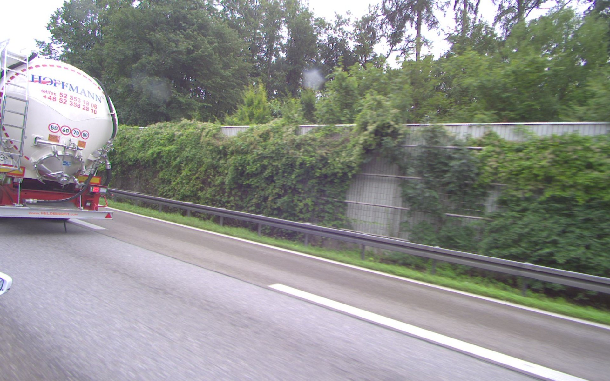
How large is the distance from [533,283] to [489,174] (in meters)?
2.99

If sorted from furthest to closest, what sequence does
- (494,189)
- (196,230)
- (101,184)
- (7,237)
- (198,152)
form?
(198,152)
(196,230)
(494,189)
(101,184)
(7,237)

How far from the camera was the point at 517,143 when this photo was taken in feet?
28.6

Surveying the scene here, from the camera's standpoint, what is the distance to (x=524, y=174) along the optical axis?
8620 millimetres

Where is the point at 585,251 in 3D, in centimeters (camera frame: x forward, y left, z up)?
(751, -669, -122)

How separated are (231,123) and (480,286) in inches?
529

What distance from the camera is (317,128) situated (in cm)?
1247

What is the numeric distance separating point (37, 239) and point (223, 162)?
8270mm

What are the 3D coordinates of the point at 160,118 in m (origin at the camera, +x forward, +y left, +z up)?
(22.32, 10.37, 5.54)

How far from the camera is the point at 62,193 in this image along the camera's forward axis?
797 centimetres

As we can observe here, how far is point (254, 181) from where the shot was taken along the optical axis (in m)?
13.1

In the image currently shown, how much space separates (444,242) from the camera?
31.6ft

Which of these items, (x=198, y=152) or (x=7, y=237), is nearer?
(x=7, y=237)

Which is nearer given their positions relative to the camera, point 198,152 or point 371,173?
point 371,173

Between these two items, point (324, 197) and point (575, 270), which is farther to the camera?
point (324, 197)

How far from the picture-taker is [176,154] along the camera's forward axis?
620 inches

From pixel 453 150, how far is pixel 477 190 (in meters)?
1.43

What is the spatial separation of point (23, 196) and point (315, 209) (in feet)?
28.1

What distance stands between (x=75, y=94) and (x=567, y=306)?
10782 mm

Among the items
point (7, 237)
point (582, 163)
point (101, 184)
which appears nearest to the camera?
point (7, 237)

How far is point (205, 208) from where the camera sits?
12.4 meters

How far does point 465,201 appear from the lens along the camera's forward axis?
9.65 m

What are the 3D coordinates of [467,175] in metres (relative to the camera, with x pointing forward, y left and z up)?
(9.42, -4.84, 0.68)
